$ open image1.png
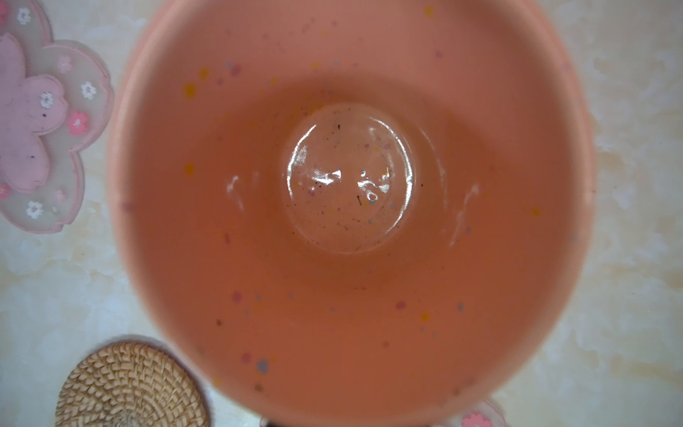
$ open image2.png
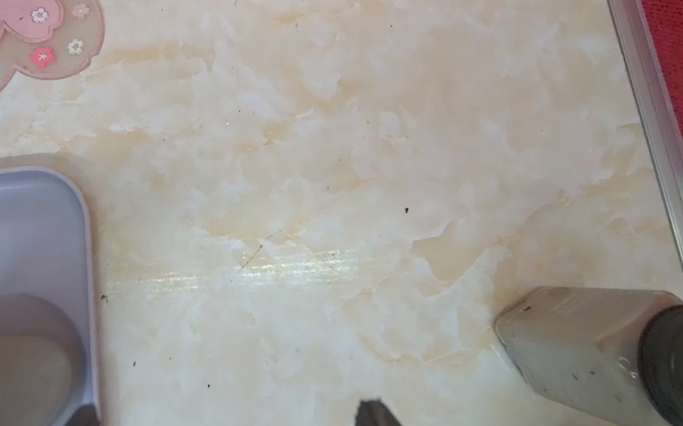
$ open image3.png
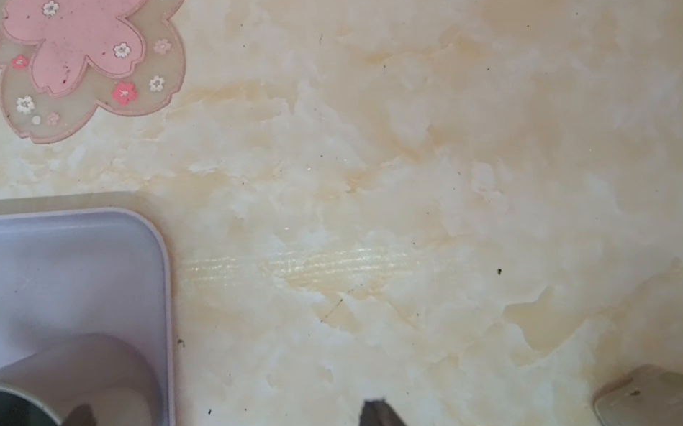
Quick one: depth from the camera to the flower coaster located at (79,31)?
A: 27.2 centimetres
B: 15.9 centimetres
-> A
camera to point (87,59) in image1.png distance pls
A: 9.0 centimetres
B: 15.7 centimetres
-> B
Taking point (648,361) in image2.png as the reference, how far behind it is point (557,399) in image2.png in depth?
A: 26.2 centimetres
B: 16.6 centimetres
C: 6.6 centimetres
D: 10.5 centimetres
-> C
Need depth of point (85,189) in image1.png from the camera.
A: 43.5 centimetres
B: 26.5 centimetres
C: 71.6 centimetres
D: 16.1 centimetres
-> D
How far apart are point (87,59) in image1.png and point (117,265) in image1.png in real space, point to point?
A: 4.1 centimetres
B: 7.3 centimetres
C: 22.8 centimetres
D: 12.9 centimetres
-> D
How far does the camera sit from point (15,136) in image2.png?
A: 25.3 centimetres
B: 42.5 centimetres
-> A
